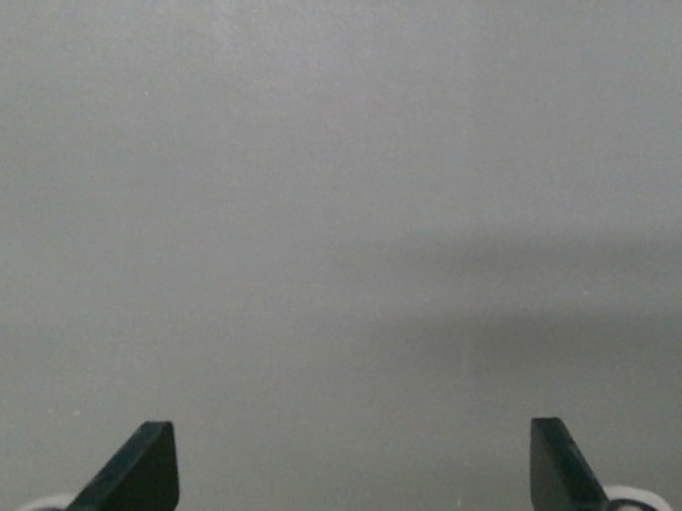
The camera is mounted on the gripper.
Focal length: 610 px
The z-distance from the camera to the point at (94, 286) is 23 inches.
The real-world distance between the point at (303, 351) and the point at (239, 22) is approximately 12 inches.
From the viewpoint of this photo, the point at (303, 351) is 23 inches away.
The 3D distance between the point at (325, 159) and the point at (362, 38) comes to 4 inches.
